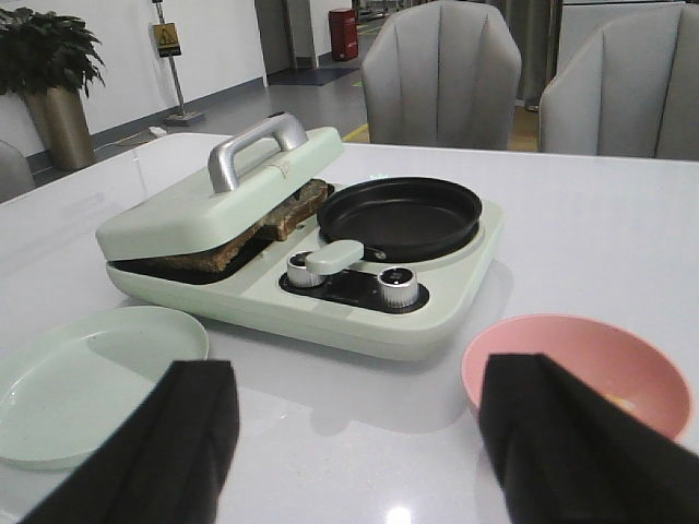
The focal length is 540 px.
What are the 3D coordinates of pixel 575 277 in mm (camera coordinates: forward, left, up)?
(541, -229, -29)

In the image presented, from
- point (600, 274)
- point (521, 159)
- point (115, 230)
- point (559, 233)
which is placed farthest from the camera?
point (521, 159)

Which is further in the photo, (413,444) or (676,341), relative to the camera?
(676,341)

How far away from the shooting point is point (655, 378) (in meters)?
0.347

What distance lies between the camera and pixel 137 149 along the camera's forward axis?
3.590ft

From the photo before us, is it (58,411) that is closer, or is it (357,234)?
(58,411)

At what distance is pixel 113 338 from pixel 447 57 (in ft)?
4.953

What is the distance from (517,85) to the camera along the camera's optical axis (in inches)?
63.02

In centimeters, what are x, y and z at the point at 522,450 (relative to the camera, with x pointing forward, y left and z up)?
(8.5, -2.8, -3.2)

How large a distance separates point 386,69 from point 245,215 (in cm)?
138.2

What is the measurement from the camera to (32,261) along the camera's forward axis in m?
0.686

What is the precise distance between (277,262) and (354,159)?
46.0cm

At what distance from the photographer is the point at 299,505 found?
0.340m

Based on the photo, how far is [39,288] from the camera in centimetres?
62.0

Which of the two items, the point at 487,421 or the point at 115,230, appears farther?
the point at 115,230

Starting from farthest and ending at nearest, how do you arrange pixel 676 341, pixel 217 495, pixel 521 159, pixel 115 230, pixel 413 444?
pixel 521 159 → pixel 115 230 → pixel 676 341 → pixel 413 444 → pixel 217 495

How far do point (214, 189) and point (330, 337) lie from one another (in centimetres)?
16.9

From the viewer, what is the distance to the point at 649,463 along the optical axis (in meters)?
0.068

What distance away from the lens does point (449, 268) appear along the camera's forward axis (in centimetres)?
46.1

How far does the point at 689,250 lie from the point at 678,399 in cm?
31.2

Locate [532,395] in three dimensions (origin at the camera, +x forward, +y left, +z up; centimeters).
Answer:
(9.4, -3.2, -2.5)

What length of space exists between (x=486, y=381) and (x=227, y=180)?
39.5 cm

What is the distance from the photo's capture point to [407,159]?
898 mm
